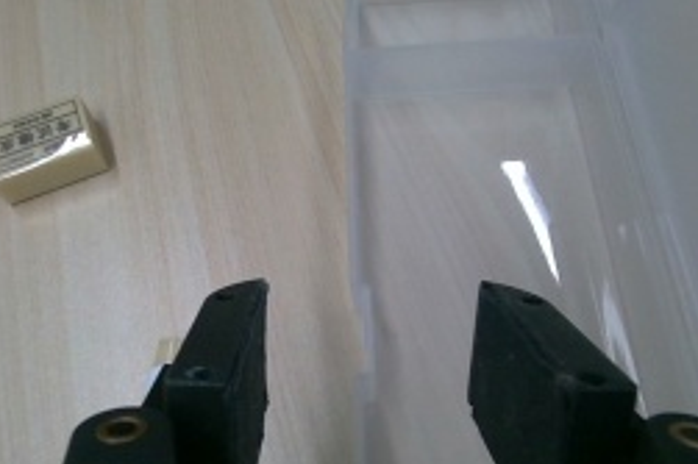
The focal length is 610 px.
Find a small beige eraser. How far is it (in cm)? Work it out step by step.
Pixel: (48, 148)
Edges: (28, 112), (56, 188)
Size in the image = √((56 − 28)² + (188 − 112)²) = 81 px
Physical size ≈ 2.4 cm
Distance = focal length × physical size / size in the image = 610 × 2.4 / 81 = 18.1 cm
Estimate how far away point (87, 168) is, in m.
0.181
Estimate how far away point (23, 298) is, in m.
0.169
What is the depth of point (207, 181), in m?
0.180
